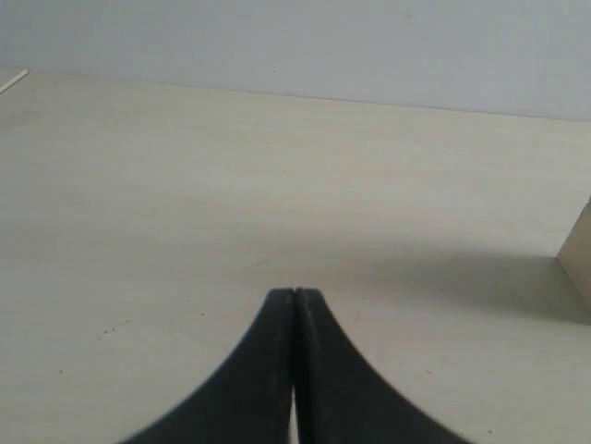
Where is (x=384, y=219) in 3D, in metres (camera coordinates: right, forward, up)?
(0.088, 0.440, -0.018)

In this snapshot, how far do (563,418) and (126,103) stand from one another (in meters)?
0.56

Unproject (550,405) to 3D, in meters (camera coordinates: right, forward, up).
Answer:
(0.166, 0.296, -0.131)

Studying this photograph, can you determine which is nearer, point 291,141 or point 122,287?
point 122,287

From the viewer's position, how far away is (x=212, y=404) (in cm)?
6.7

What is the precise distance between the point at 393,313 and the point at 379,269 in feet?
0.15

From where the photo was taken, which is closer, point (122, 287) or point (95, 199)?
point (122, 287)

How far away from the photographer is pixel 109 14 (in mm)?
600

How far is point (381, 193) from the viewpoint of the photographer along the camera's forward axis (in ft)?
1.56

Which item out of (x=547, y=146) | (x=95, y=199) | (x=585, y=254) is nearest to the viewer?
(x=585, y=254)

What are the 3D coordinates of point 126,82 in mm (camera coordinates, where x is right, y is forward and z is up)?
(-235, 646, 167)

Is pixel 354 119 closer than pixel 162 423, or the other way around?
pixel 162 423

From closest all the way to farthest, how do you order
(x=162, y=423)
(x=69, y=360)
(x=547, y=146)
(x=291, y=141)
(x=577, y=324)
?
1. (x=162, y=423)
2. (x=69, y=360)
3. (x=577, y=324)
4. (x=291, y=141)
5. (x=547, y=146)

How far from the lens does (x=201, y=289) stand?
0.35 meters

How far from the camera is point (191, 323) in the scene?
1.060ft

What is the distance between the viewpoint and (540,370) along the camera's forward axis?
317mm

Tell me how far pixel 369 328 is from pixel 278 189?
0.18 metres

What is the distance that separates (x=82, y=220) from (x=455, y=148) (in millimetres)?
432

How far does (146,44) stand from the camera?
24.59 inches

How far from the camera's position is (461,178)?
515 mm

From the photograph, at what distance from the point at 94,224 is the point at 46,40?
366mm

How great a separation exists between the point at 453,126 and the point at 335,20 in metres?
0.21

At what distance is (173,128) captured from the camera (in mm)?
552
